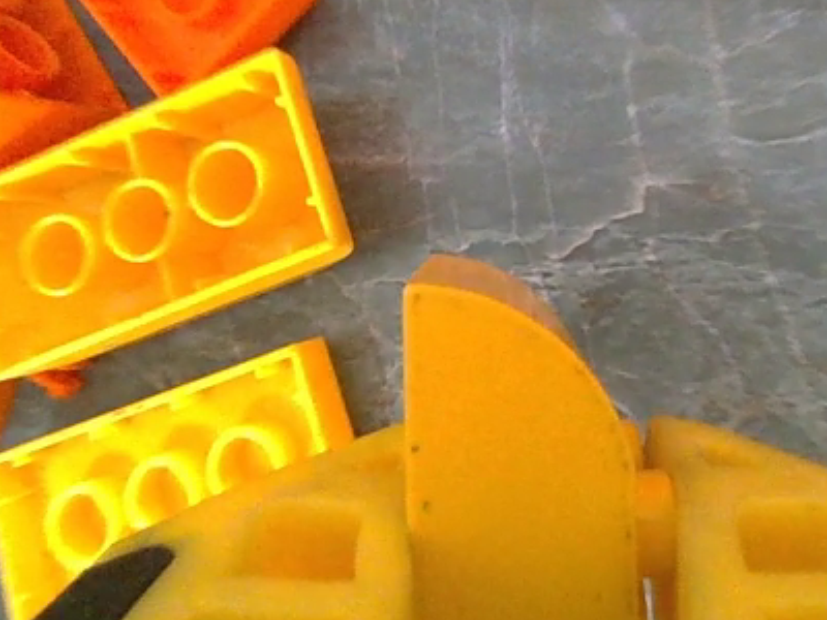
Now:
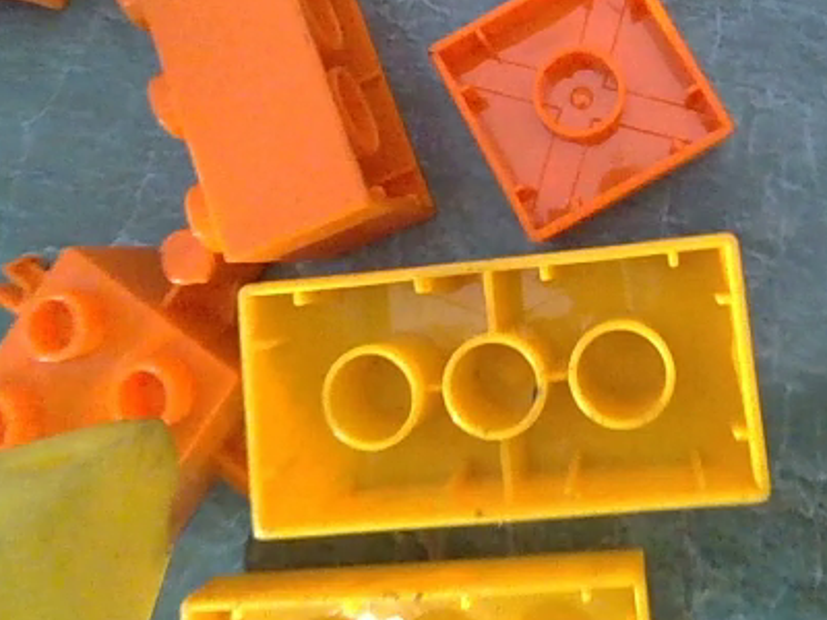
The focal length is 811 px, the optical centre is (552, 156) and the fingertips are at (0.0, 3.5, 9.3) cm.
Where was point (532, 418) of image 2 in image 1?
[170, 235]
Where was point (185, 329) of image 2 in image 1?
out of view
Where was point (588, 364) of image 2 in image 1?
[202, 183]
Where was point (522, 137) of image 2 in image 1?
[158, 34]
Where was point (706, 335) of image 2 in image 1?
[280, 135]
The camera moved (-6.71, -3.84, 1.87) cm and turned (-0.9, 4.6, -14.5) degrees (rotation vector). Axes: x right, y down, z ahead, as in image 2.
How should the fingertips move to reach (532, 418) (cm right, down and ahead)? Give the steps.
Match in image 1: (170, 235)
Lens distortion: small
With the camera's turn undone = (170, 235) rotated by (0.9, -4.6, 14.5) degrees = (81, 115)
Shift in x = 81 - 532 = -451 px
Pixels from centre = 81 - 552 = -471 px
Depth = (focal length * move right - pixels from centre * move ahead) / shift = (811 * (-6.71) - (-471) * 1.87) / (-451) = (-5441.81 - (-880.77)) / (-451) = -4561.04 / (-451) = 10.1 cm
Right of the camera = (x - centre x) * depth / focal length = (532 - 552) * 10.1 / 811 = -0.2 cm
Down from the camera = (y - centre y) * depth / focal length = (418 - 156) * 10.1 / 811 = 3.3 cm
From the fingertips = (right, down, depth) - fingertips = (-0.2, 3.3, 10.1) - (0.0, 3.5, 9.3) = (-0.2, -0.2, 0.8) cm
Between the fingers? maybe
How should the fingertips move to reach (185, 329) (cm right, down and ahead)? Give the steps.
Match in image 1: out of view, so can't triangulate
Depth by eye ~ 10.9 cm
Right of the camera = (x - centre x) * depth / focal length = (185 - 552) * 10.9 / 811 = -4.9 cm
Down from the camera = (y - centre y) * depth / focal length = (329 - 156) * 10.9 / 811 = 2.3 cm
From the fingertips = (right, down, depth) - fingertips = (-4.9, 2.3, 10.9) - (0.0, 3.5, 9.3) = (-4.9, -1.2, 1.6) cm
Between the fingers? no
